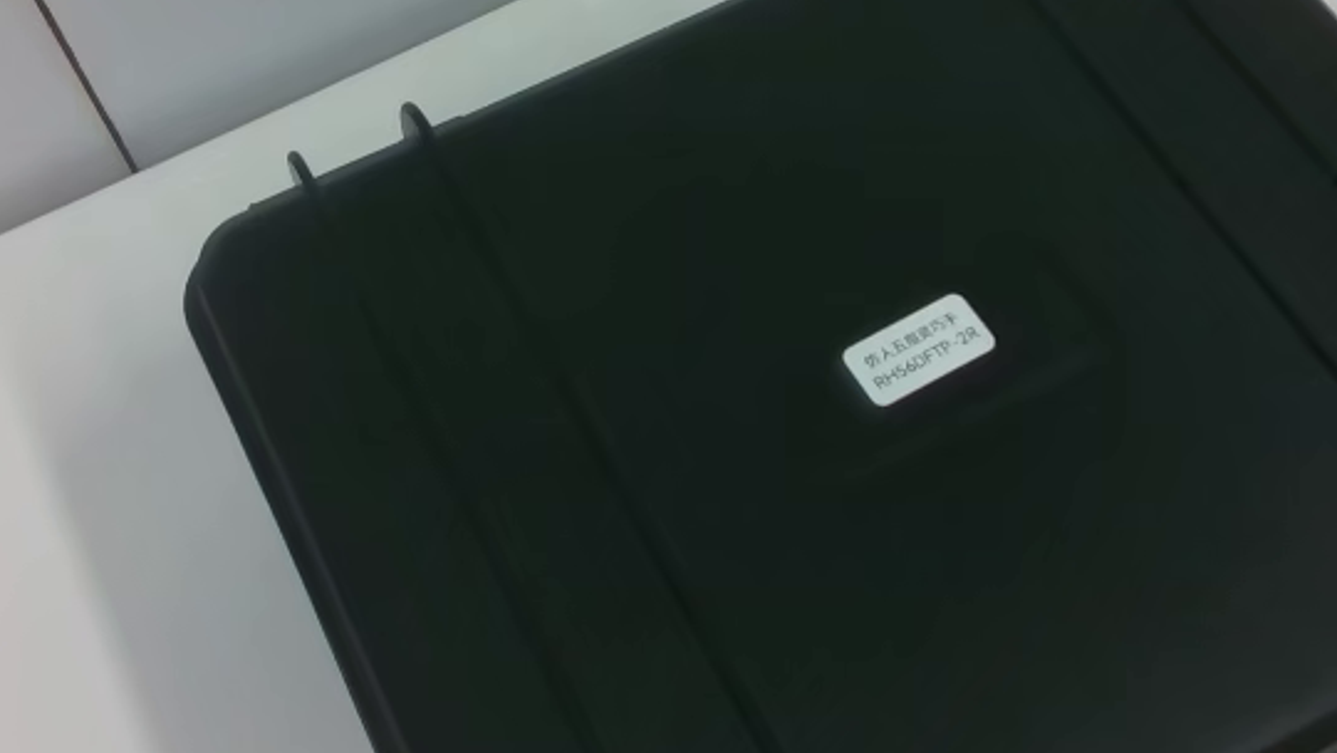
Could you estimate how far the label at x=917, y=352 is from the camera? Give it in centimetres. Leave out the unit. 32
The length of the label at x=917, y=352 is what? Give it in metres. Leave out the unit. 0.03
